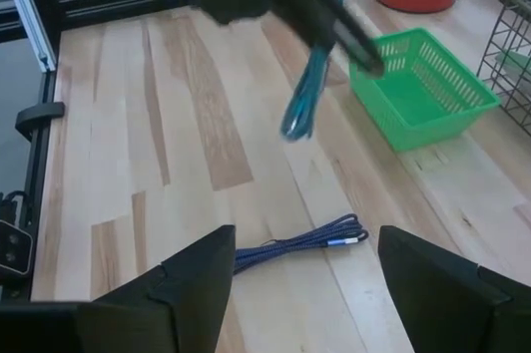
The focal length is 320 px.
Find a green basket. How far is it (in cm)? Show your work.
Pixel: (421, 85)
Opposite edges: (381, 36), (454, 135)
Size in pixels = sqrt((454 - 381)^2 + (135 - 36)^2) = 123 px
True size: about 15.4 cm
Depth = focal length * true size / size in pixels = 320 * 15.4 / 123 = 40.1 cm
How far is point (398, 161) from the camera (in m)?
0.367
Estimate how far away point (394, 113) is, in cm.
33.3
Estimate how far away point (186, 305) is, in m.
0.063
